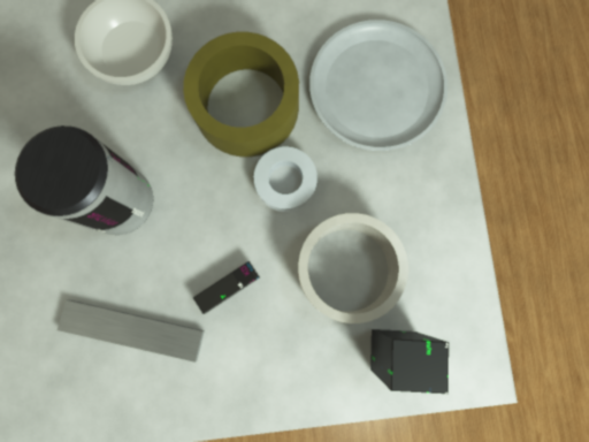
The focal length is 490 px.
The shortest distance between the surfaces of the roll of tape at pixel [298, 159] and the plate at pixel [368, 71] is 3.4 cm.
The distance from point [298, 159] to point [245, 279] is 11.9 cm.
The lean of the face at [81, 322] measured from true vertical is 90°.
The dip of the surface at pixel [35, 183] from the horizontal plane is 0°.
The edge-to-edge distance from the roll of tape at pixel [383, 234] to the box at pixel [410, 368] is 1.2 cm.
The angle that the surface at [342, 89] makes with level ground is 0°.
